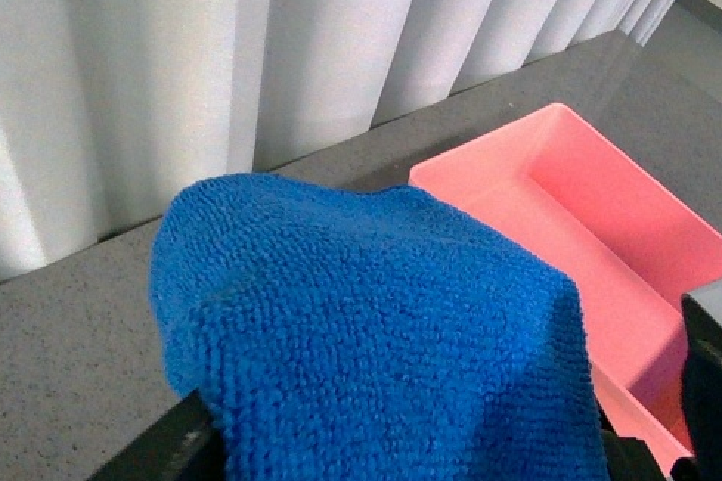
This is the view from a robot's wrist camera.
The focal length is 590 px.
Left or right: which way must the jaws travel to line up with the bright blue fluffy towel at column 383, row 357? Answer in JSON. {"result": "left"}
